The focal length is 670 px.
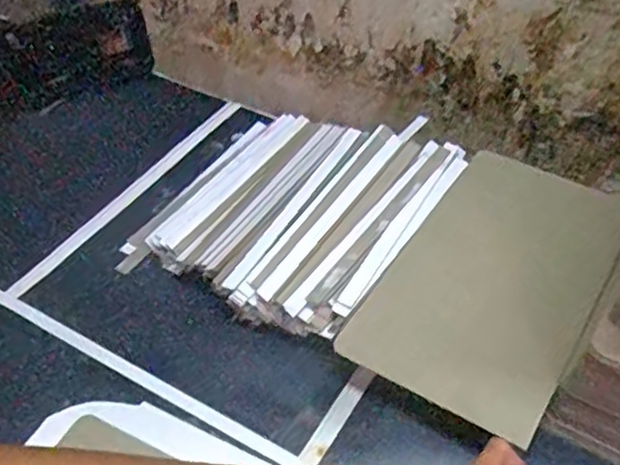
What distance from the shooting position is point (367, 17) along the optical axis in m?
0.681

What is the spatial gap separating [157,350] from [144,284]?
0.226 ft

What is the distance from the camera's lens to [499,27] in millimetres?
628

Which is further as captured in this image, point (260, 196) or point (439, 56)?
point (439, 56)

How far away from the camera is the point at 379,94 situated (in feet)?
2.383

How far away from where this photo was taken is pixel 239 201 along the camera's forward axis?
592 millimetres

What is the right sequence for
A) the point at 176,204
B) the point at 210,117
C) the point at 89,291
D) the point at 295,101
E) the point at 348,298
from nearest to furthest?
the point at 348,298
the point at 89,291
the point at 176,204
the point at 210,117
the point at 295,101

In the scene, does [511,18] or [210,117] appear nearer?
[511,18]

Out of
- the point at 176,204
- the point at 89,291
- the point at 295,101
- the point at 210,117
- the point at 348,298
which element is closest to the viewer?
the point at 348,298

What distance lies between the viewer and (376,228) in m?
0.541

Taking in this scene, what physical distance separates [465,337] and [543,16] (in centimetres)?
29.0

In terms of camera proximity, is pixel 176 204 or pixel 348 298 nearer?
pixel 348 298

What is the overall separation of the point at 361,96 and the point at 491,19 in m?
0.164

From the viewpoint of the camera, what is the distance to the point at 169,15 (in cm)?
80.4

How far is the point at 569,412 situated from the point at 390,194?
225 mm

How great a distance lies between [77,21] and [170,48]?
13.2 centimetres

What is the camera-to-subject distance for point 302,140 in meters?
0.653

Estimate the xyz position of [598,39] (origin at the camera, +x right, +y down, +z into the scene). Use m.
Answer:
(0.249, -0.165, 0.588)

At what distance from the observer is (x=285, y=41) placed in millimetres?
745

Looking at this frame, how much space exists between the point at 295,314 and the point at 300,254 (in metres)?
0.057

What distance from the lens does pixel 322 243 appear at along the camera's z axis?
532 millimetres

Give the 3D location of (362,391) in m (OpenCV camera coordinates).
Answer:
(0.038, 0.116, 0.484)

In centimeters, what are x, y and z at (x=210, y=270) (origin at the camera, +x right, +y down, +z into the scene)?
(-7.8, 3.0, 52.3)
